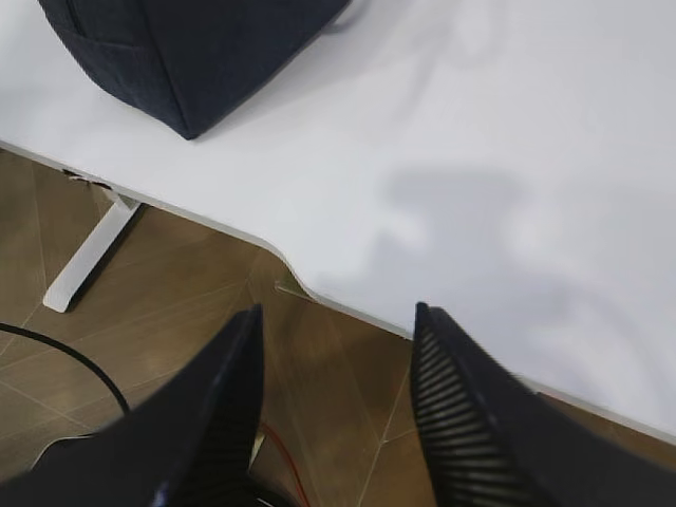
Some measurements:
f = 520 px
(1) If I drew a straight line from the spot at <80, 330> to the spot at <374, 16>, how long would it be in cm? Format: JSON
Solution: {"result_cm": 110}
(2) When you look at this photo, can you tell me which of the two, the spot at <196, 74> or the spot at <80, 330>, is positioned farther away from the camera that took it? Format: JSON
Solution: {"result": "spot at <80, 330>"}
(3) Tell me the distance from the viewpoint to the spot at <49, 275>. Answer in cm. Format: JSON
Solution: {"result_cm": 134}
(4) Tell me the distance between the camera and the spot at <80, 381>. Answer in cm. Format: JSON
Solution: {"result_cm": 120}
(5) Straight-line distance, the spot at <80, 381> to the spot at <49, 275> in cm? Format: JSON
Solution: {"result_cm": 31}
